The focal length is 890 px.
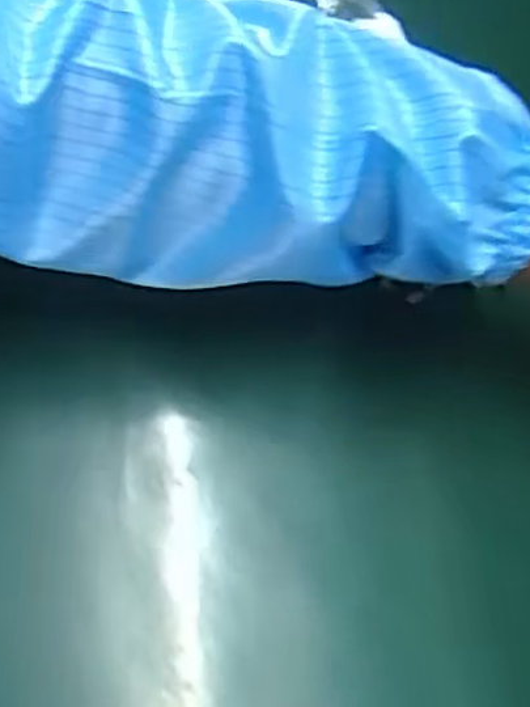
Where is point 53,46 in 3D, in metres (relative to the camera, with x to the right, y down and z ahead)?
(-0.062, -0.091, 0.248)

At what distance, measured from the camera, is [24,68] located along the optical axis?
0.803ft

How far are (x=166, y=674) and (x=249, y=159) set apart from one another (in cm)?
17.1

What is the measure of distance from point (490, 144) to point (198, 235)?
0.10m

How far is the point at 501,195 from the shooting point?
298 mm

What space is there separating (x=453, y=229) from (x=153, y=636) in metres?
0.17

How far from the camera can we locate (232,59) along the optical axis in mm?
266

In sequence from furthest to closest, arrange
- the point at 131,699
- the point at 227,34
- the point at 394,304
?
the point at 394,304 > the point at 131,699 > the point at 227,34

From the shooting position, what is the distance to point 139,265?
30.8cm

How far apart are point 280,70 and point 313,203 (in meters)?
0.04

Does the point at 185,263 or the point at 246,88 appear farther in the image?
the point at 185,263

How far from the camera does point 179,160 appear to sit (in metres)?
0.28

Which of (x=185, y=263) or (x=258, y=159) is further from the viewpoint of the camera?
(x=185, y=263)

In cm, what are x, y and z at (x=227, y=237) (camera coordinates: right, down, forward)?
(-1.3, -3.9, 30.0)

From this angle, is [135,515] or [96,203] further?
[135,515]

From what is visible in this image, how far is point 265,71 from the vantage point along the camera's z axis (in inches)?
10.58

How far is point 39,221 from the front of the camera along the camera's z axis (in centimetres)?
27.9

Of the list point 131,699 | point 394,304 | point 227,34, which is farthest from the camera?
point 394,304

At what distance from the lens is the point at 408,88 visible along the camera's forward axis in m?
0.30

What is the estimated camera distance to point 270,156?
27.6 centimetres

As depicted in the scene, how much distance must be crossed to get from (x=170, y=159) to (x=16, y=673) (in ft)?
0.59

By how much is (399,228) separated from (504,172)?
40mm

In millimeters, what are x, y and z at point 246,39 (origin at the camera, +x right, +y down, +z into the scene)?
(-5, -98, 269)
